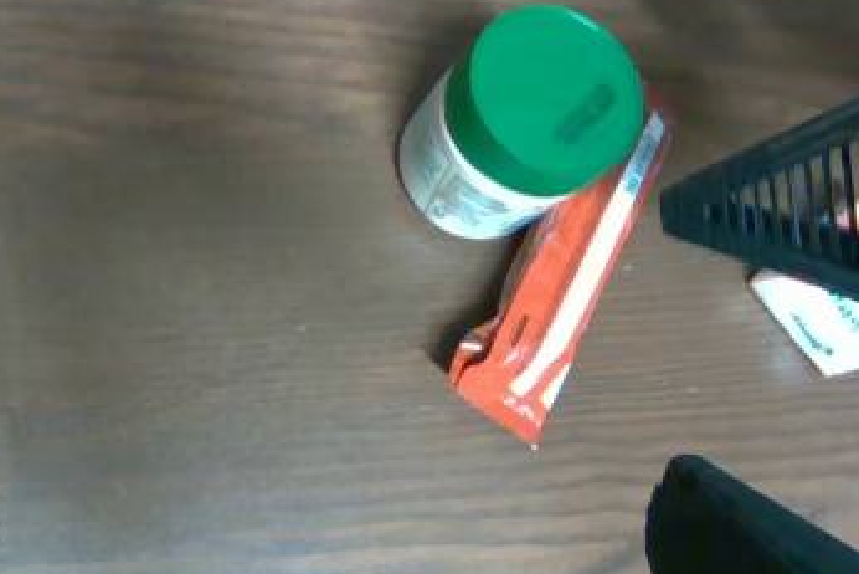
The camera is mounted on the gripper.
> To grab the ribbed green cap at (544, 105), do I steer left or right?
right
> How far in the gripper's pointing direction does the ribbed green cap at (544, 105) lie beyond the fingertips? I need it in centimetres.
roughly 19.3 cm
